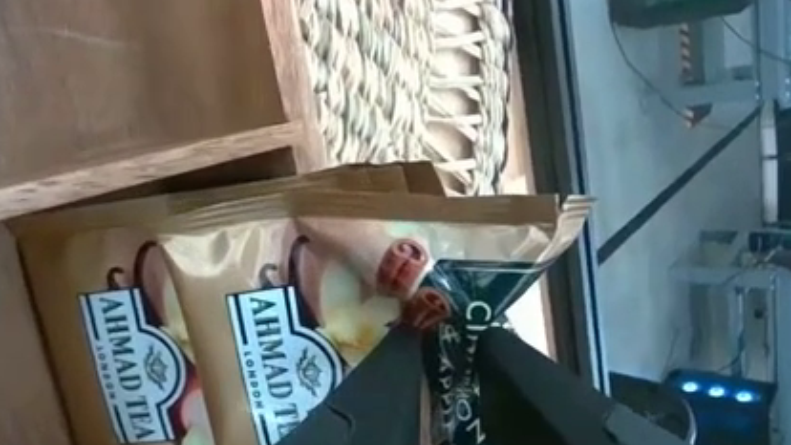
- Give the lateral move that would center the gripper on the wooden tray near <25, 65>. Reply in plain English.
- Close to 8.2 cm to the left.
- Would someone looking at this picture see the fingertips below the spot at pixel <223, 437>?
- No.
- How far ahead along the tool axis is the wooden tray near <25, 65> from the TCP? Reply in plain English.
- 3.0 cm from the fingertips.
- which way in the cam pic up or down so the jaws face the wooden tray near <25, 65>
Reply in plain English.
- The gripper should go up.
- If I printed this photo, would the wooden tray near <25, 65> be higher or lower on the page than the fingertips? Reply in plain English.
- In the photo, the wooden tray near <25, 65> appears higher than the fingertips.
